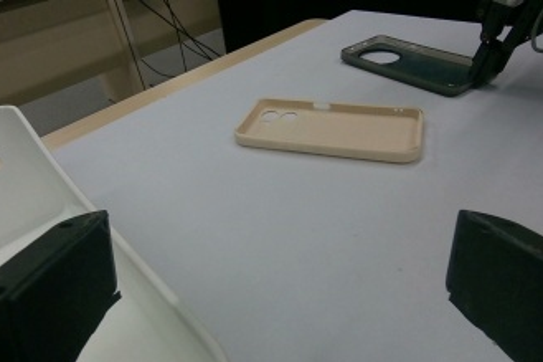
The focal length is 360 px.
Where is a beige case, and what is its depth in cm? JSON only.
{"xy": [344, 129], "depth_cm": 34.7}
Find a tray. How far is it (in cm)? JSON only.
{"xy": [151, 354], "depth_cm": 20.0}
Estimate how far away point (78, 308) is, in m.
0.076
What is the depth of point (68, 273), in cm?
7.3
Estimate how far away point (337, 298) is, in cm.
21.1
